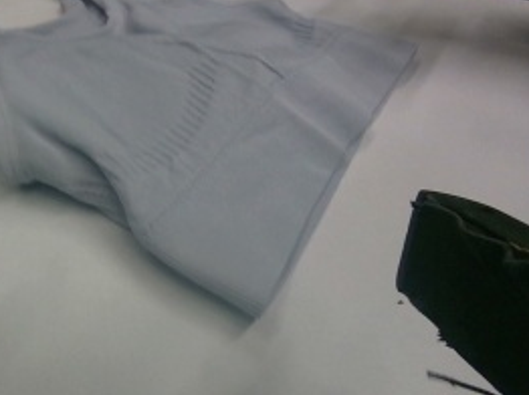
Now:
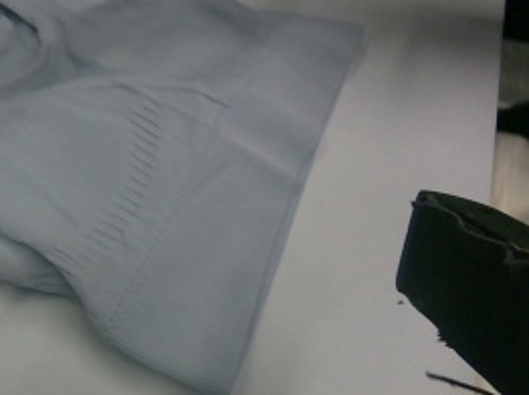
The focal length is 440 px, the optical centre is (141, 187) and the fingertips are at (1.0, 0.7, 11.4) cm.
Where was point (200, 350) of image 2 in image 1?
[236, 269]
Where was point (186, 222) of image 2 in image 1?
[232, 166]
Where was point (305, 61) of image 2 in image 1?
[359, 63]
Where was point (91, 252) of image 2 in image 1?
[139, 168]
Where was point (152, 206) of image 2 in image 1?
[201, 144]
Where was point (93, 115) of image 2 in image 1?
[155, 62]
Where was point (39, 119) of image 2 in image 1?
[103, 60]
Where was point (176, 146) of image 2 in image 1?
[230, 99]
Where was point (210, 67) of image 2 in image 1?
[268, 48]
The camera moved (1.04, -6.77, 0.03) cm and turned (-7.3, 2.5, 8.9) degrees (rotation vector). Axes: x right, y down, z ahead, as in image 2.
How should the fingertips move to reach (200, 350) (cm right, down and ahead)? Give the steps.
In image 1: (236, 269)
Lens distortion: small
With the camera's turn undone = (236, 269) rotated by (7.3, -2.5, -8.9) degrees = (222, 198)
Disparity in y = 198 - 350 = -152 px
Pixels from centre = 198 - 187 = 11 px
Depth = (focal length × move down - pixels from centre × move ahead) / disparity = (440 × (-6.77) - 11 × 0.03) / (-152) = (-2978.8 - 0.33) / (-152) = -2979.13 / (-152) = 19.6 cm
Right of the camera = (x - centre x) × depth / focal length = (200 - 141) × 19.6 / 440 = 2.6 cm
Down from the camera = (y - centre y) × depth / focal length = (350 - 187) × 19.6 / 440 = 7.3 cm
Offset = (right, down, depth) - fingertips = (2.6, 7.3, 19.6) - (1.0, 0.7, 11.4) = (1.6, 6.6, 8.2) cm
Would the fingertips close on that exact spot? no
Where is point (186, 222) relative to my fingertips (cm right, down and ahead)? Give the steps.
In image 1: (232, 166)
Lens distortion: small
With the camera's turn undone = (232, 166) rotated by (7.3, -2.5, -8.9) degrees = (205, 97)
Disparity in y = 97 - 222 = -125 px
Pixels from centre = 97 - 187 = -90 px
Depth = (focal length × move down - pixels from centre × move ahead) / disparity = (440 × (-6.77) - (-90) × 0.03) / (-125) = (-2978.8 - (-2.7)) / (-125) = -2976.1 / (-125) = 23.8 cm
Right of the camera = (x - centre x) × depth / focal length = (186 - 141) × 23.8 / 440 = 2.4 cm
Down from the camera = (y - centre y) × depth / focal length = (222 - 187) × 23.8 / 440 = 1.9 cm
Offset = (right, down, depth) - fingertips = (2.4, 1.9, 23.8) - (1.0, 0.7, 11.4) = (1.4, 1.2, 12.4) cm
Would the fingertips close on that exact spot? no
